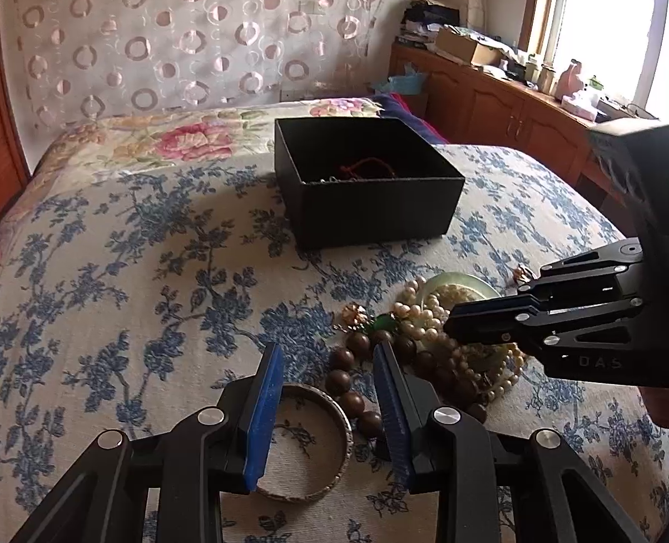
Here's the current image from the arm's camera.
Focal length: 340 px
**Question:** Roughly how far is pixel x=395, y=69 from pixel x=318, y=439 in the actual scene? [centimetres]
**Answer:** It comes to 236.3cm.

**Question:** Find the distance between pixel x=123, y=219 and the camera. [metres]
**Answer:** Around 0.259m.

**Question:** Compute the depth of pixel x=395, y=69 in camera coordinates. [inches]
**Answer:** Its depth is about 78.1in.

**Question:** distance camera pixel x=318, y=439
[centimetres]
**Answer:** About 15.4cm from the camera.

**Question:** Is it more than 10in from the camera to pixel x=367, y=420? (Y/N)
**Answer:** N

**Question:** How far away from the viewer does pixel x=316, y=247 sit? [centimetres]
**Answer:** Close to 24.8cm.

